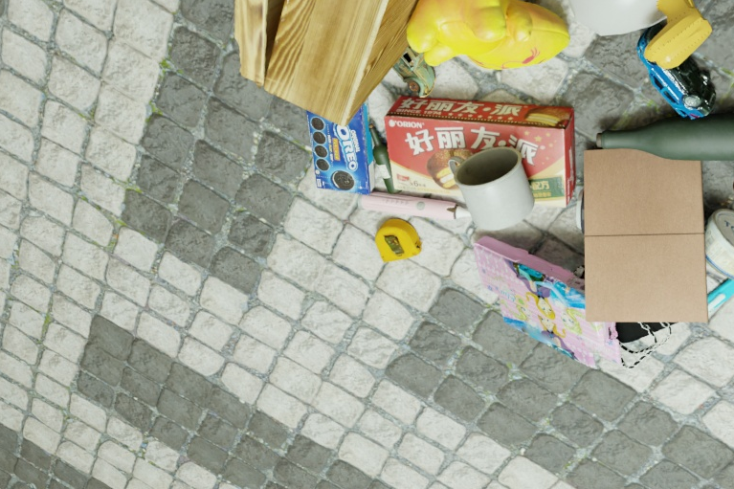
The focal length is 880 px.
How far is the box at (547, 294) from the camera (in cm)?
117.1
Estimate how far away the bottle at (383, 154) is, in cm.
119.3
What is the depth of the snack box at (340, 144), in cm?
119.9
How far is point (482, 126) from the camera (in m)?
1.088
